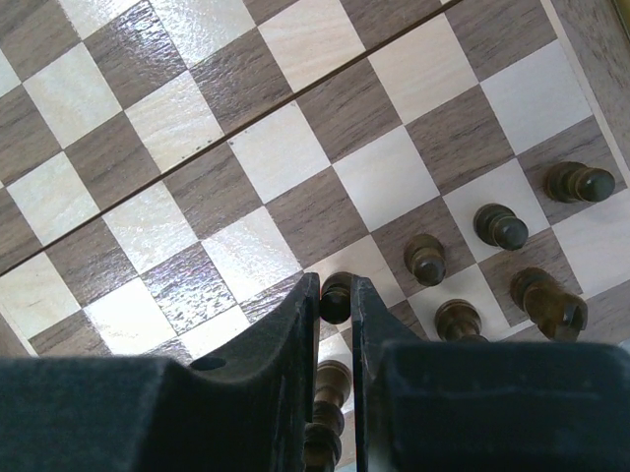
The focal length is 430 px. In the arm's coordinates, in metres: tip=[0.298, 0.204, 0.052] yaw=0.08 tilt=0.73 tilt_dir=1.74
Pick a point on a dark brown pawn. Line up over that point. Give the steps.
Dark brown pawn: at (578, 182)
Spot straight below the gripper: (338, 287)
Gap right in the picture ≈ 0.077 m
Gap up in the picture ≈ 0.037 m
Picture right, in the arm's axes = (cos(yaw), sin(yaw)) = (cos(0.08), sin(0.08)) = (0.997, 0.080)
Picture up, in the arm's axes = (-sin(yaw), cos(yaw)) = (-0.080, 0.997)
Move = gap right × picture right + gap up × picture up = 0.077 × (0.997, 0.080) + 0.037 × (-0.080, 0.997) = (0.074, 0.043) m
New position = tip + move = (0.298, 0.204) + (0.074, 0.043) = (0.372, 0.247) m
Length of the move = √(0.074² + 0.043²) = 0.086 m
Lined up before moving (within 0.02 m)? 0.086 ≥ 0.02, so no
